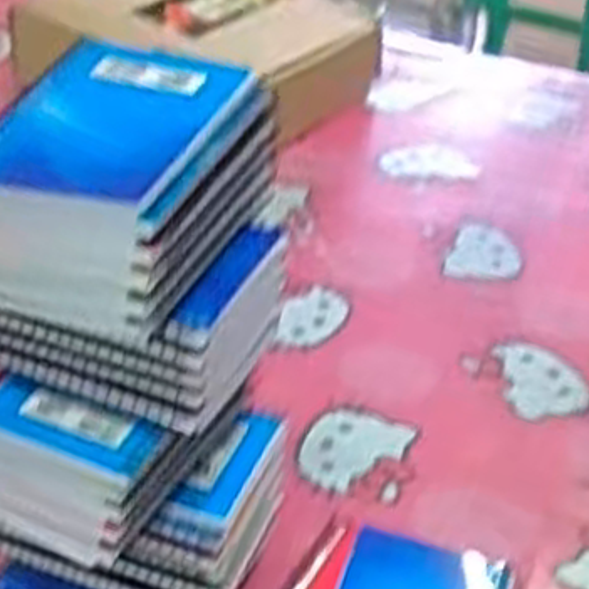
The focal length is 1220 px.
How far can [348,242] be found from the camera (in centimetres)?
96.7

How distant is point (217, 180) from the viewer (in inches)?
20.28

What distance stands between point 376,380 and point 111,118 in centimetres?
37.4

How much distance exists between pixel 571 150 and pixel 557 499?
451 millimetres

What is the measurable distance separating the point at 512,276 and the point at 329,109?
0.282 m

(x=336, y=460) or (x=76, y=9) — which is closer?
(x=336, y=460)

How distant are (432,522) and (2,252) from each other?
0.351 m

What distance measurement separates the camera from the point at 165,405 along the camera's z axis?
1.699ft

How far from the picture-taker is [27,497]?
0.538 metres

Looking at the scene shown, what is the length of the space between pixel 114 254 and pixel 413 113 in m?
0.742

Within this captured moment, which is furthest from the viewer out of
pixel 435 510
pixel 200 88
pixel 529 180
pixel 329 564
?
pixel 529 180

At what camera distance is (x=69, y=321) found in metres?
0.494

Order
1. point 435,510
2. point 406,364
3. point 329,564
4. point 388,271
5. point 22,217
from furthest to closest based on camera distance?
1. point 388,271
2. point 406,364
3. point 435,510
4. point 329,564
5. point 22,217

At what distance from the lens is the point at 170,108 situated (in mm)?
520

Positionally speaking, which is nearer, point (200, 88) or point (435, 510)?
point (200, 88)

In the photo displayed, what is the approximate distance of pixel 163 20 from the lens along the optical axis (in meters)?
1.110

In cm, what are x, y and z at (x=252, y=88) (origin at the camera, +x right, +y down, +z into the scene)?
(-1.9, -9.0, 54.0)

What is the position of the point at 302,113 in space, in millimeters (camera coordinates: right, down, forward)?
(7, -163, 1116)

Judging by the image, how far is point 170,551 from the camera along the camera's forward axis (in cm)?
56.4

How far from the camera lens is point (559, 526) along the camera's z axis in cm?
72.8

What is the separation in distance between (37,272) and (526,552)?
1.197 ft

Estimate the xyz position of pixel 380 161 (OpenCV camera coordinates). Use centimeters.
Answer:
(7.4, -11.4, 107.2)
